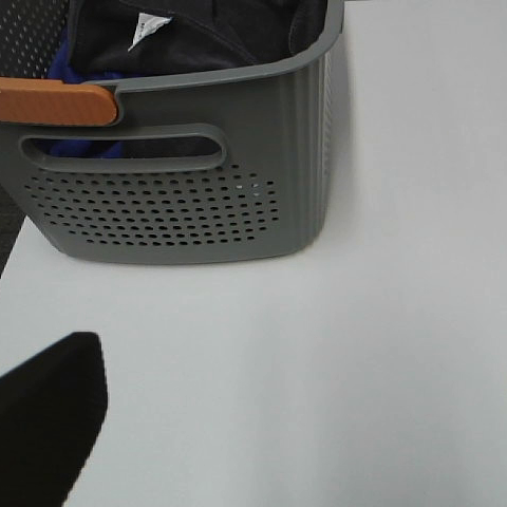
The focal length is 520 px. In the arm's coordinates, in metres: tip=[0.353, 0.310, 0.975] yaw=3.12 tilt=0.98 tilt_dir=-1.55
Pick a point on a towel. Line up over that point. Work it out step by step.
Towel: at (220, 36)
Where the gripper would land: below the picture
Error right in the picture ≈ -0.081 m
Error up in the picture ≈ 0.337 m
Picture right, in the arm's axes = (cos(yaw), sin(yaw)) = (cos(3.12), sin(3.12)) = (-1.000, 0.022)
Picture up, in the arm's axes = (-sin(yaw), cos(yaw)) = (-0.022, -1.000)
Move = error right × picture right + error up × picture up = -0.081 × (-1.000, 0.022) + 0.337 × (-0.022, -1.000) = (0.074, -0.339) m
Target = tip + move = (0.353, 0.310) + (0.074, -0.339) = (0.427, -0.029) m
Length of the move = √(0.074² + (-0.339)²) = 0.347 m
Lined up before moving (within 0.02 m)? 0.347 ≥ 0.02, so no
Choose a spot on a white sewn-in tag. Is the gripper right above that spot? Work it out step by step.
White sewn-in tag: at (147, 25)
Where the gripper would land: below the picture
Error right in the picture ≈ -0.133 m
Error up in the picture ≈ 0.321 m
Picture right, in the arm's axes = (cos(yaw), sin(yaw)) = (cos(3.12), sin(3.12)) = (-1.000, 0.022)
Picture up, in the arm's axes = (-sin(yaw), cos(yaw)) = (-0.022, -1.000)
Move = error right × picture right + error up × picture up = -0.133 × (-1.000, 0.022) + 0.321 × (-0.022, -1.000) = (0.126, -0.324) m
Target = tip + move = (0.353, 0.310) + (0.126, -0.324) = (0.479, -0.014) m
Length of the move = √(0.126² + (-0.324)²) = 0.348 m
Lined up (within 0.02 m)? 0.348 ≥ 0.02, so no
